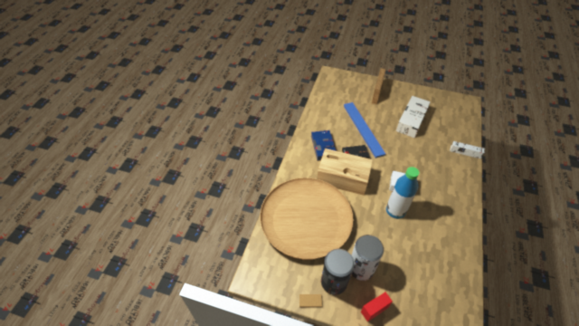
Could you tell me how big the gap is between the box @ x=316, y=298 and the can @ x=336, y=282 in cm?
approx. 1.3 cm
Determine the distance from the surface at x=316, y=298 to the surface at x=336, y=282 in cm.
approx. 9.0 cm
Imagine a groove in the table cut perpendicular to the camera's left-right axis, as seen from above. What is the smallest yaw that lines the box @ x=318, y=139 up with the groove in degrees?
approx. 10 degrees
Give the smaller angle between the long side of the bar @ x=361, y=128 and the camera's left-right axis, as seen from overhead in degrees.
approx. 71 degrees
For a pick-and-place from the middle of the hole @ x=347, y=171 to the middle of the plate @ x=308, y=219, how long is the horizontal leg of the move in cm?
approx. 17.1 cm
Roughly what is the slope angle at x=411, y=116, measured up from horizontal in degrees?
approx. 0 degrees
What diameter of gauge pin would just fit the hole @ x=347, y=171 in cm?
approx. 2.4 cm
